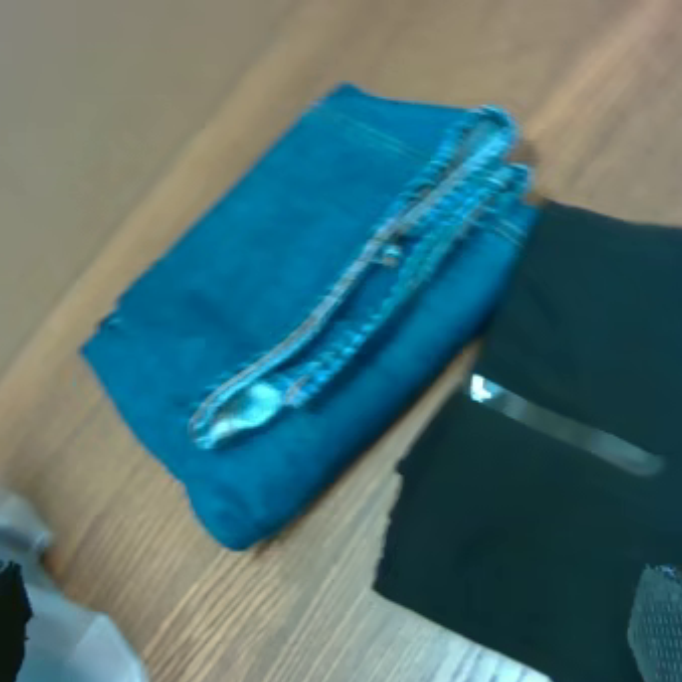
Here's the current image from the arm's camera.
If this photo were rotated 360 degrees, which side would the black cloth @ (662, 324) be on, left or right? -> Right
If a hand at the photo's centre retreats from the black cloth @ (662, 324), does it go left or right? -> Left
